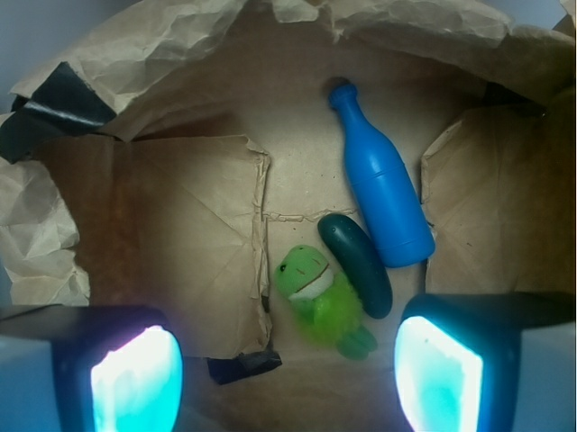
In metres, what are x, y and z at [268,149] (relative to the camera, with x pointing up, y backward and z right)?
(0.046, -0.194, -0.004)

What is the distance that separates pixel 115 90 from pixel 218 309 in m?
0.148

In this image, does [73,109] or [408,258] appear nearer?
[73,109]

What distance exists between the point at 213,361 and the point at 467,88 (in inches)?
9.51

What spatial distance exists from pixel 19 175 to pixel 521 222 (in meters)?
0.252

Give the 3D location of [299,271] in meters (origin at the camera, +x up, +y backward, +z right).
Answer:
(-0.029, -0.167, 0.014)

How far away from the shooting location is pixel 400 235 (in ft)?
0.531

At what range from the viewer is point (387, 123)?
0.184m

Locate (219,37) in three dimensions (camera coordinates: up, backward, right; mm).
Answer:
(60, -94, -18)

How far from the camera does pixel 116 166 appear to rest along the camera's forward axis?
187 mm

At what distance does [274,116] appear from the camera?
0.625 ft

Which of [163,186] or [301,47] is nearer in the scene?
[301,47]

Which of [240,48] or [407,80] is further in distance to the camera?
[407,80]

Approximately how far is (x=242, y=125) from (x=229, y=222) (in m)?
0.064

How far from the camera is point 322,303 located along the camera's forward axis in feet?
0.546

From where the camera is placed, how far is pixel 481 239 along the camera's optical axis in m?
0.185

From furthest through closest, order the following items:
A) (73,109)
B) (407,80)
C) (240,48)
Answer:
(407,80), (240,48), (73,109)

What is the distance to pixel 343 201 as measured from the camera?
0.634ft

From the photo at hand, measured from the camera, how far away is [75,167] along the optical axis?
0.490 feet

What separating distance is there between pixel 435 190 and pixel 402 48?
9.0cm

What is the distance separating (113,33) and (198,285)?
6.04 inches

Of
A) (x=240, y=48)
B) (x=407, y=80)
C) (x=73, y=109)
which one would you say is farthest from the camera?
(x=407, y=80)

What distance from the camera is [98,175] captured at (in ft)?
0.555
